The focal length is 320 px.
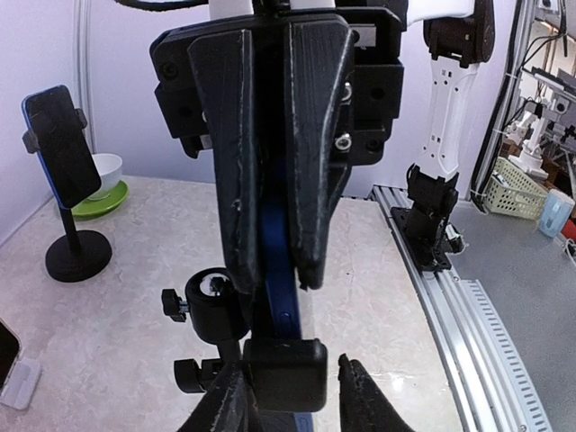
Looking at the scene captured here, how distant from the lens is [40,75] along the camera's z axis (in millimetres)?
460

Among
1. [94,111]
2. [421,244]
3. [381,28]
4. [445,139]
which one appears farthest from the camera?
[94,111]

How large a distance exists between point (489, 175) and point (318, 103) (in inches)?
32.16

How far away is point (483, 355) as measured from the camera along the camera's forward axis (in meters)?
0.35

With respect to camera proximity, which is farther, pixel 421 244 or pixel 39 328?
pixel 421 244

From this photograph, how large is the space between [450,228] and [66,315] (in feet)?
2.26

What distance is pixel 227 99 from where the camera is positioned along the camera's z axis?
80mm

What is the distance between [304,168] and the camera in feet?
0.24

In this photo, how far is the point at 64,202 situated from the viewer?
31.2 cm

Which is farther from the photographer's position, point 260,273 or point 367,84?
point 367,84

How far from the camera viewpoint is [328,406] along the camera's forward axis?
0.943ft

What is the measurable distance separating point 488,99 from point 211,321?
785mm

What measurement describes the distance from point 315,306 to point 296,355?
1.107ft

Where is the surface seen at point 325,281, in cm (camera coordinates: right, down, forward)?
(5.3, 9.4, 45.6)

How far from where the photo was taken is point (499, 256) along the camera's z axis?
55.7 centimetres

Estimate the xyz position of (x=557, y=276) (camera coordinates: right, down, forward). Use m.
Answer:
(0.585, 0.131, 0.510)

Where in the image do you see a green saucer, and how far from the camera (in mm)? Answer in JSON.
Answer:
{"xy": [108, 202], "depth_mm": 542}

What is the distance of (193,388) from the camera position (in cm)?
16.6
